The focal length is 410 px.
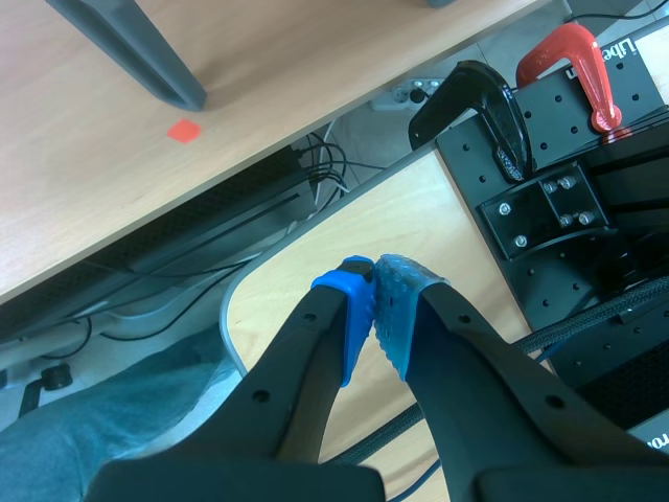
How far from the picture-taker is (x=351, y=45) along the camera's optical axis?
36.4 centimetres

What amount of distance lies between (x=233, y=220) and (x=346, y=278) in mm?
453

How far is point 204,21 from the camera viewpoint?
35.9 cm

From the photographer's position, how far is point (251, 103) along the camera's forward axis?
0.364 m

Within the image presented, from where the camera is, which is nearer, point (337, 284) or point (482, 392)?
point (482, 392)

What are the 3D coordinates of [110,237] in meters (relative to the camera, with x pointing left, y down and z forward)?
(0.208, -0.019, 0.373)

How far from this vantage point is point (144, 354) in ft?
3.445

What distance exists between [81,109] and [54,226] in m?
0.107

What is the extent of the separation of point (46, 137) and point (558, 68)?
46.9cm

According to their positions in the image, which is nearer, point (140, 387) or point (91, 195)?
point (91, 195)

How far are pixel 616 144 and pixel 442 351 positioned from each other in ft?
0.799

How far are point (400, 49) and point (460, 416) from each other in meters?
0.358

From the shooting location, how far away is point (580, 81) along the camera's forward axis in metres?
0.347

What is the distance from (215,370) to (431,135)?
0.614 meters

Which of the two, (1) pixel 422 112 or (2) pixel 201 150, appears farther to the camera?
(1) pixel 422 112

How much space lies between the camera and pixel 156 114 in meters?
0.363

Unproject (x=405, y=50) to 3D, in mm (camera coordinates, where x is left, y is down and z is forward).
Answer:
(-60, -187, 366)

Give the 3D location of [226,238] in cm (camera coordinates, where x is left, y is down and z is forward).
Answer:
(17.8, -3.2, 65.4)

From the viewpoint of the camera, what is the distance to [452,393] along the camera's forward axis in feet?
0.294

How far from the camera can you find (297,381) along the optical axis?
0.072 meters

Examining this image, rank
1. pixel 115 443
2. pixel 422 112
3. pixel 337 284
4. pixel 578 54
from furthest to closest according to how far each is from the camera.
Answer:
1. pixel 115 443
2. pixel 422 112
3. pixel 578 54
4. pixel 337 284

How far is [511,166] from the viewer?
0.342 m

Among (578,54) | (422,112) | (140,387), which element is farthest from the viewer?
(140,387)
